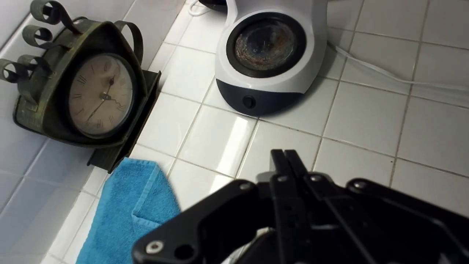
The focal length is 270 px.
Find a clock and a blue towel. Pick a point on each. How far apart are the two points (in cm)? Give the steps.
Clock: pixel (103, 85), depth ≈ 41.5 cm
Blue towel: pixel (137, 205), depth ≈ 44.2 cm
Difference across the image ≈ 19.8 cm
Depth difference = 44.2 - 41.5 = 2.7 cm
Distance = sqrt(difference across the image^2 + depth difference^2) = sqrt(19.8^2 + 2.7^2) = 20.0 cm
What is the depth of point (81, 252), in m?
0.443
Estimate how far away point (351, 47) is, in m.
0.496
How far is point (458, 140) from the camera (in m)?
0.401
